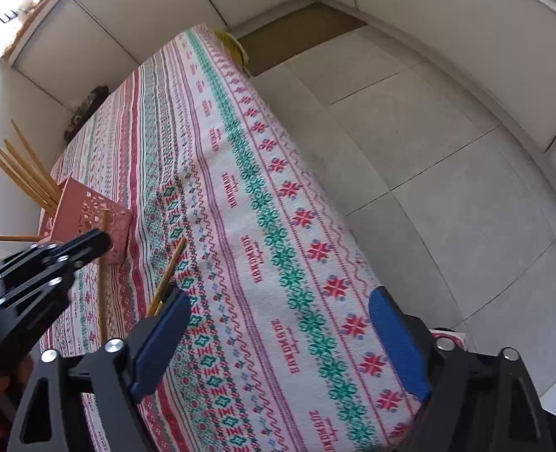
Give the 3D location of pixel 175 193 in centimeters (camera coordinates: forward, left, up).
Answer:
(25.8, 10.9, 3.4)

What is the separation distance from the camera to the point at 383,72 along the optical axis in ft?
1.95

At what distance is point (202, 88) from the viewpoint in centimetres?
32.3

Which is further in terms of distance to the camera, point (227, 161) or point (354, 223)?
point (354, 223)

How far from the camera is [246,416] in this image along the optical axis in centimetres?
15.2

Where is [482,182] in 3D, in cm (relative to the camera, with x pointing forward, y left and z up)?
(41.0, -42.9, 9.2)

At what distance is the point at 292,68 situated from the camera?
733 millimetres

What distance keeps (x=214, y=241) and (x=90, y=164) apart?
39.7 cm

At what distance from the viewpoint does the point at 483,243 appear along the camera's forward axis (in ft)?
1.25

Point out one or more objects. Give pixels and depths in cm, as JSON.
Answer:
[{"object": "pink holder", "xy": [93, 216], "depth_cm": 22.8}, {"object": "loose chopstick", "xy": [168, 274], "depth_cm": 22.3}]

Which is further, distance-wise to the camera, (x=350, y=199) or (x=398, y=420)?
(x=350, y=199)

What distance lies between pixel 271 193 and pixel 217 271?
0.252ft

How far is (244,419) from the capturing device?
151mm

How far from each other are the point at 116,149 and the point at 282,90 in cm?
52.7

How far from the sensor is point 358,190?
517 mm

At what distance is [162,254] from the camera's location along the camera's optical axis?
238 millimetres

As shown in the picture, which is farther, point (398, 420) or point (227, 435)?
point (227, 435)

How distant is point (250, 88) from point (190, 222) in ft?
0.60
